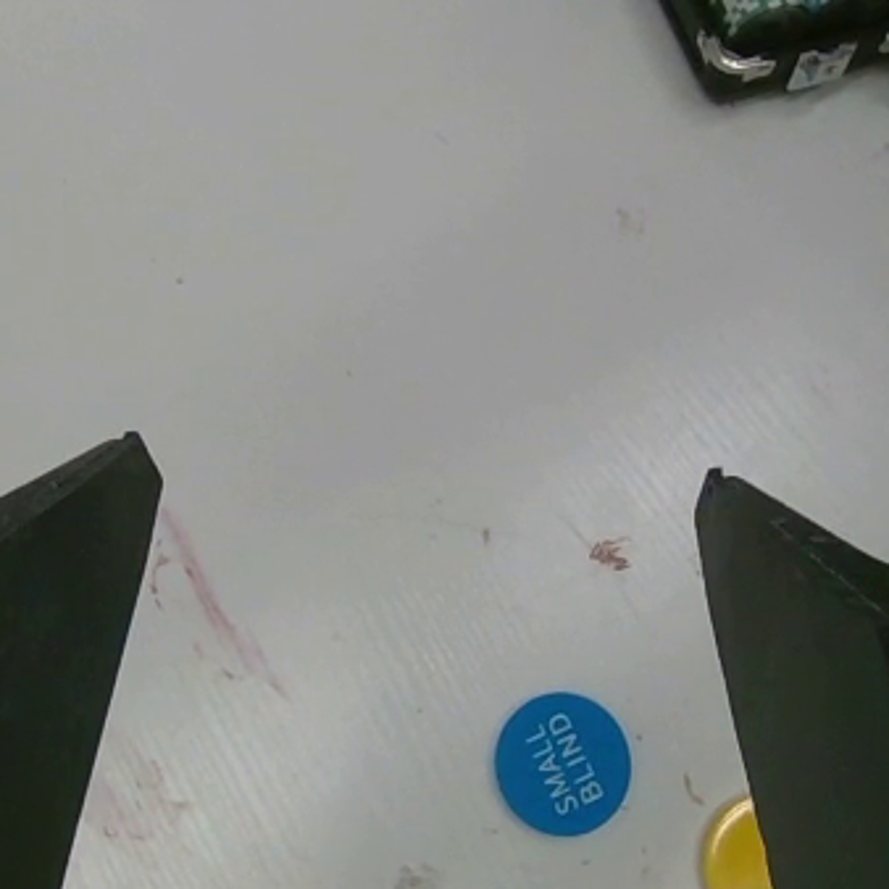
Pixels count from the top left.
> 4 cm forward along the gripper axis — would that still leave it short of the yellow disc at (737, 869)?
no
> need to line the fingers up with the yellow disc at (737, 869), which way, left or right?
right
